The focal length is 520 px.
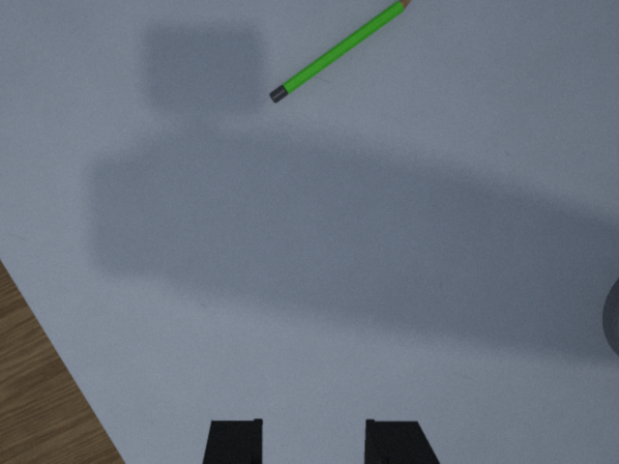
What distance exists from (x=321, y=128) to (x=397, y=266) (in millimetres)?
115

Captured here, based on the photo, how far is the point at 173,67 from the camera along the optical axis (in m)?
0.349

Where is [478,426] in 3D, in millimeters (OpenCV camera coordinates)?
(130, 151, 412)

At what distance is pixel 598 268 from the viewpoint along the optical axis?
395 millimetres

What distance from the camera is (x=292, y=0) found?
0.347 meters

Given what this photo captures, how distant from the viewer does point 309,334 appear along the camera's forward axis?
1.277 ft

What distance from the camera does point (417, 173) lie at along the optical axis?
374 mm

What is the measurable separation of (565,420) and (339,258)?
0.219m

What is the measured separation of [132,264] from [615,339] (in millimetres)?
355

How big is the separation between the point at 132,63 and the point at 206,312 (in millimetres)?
185

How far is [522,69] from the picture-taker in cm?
36.6

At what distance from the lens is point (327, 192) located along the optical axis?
14.63 inches

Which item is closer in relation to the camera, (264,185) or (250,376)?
(264,185)

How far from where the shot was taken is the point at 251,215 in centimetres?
37.0

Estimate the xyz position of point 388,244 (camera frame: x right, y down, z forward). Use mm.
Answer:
(57, 9, 381)

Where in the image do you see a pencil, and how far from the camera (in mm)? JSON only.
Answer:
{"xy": [338, 50], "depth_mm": 348}
